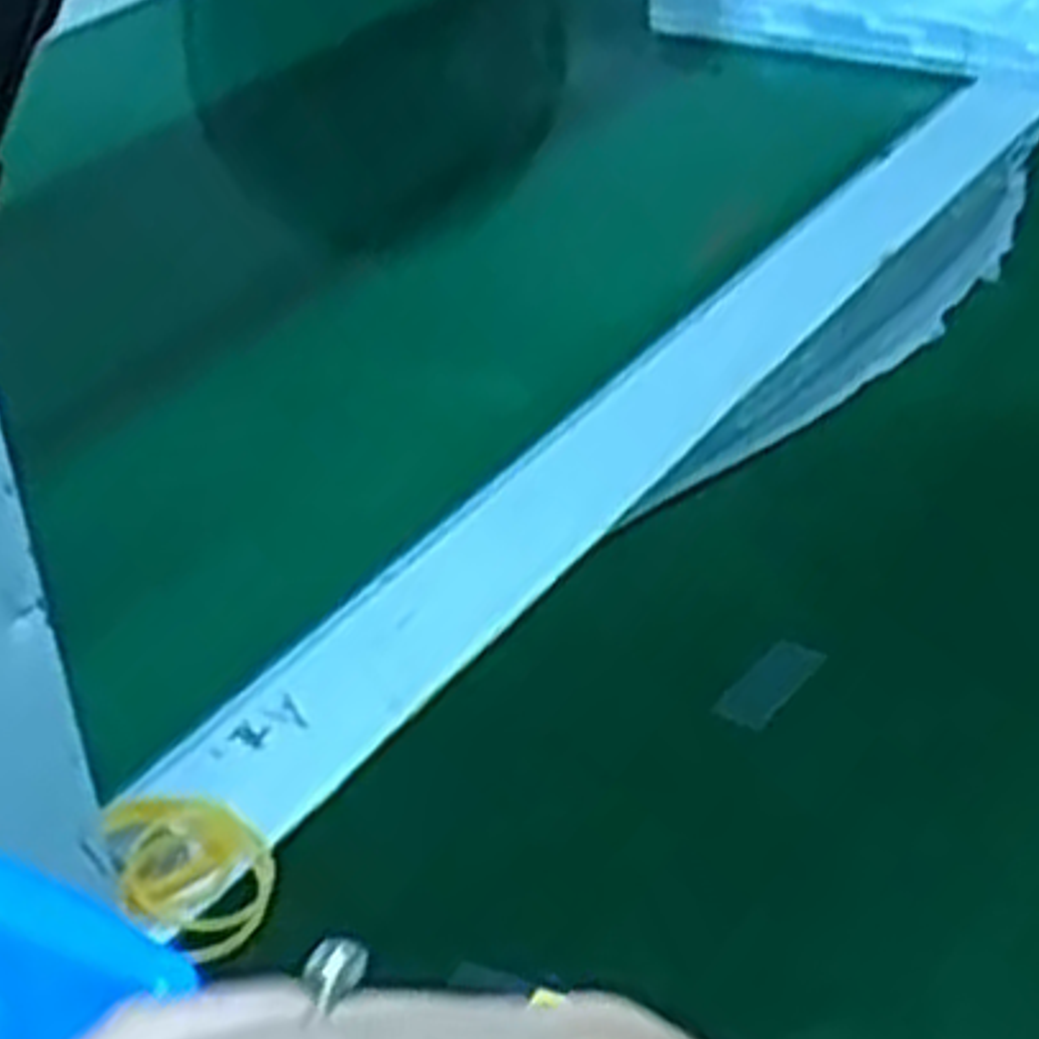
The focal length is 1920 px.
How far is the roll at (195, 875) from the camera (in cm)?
40.8
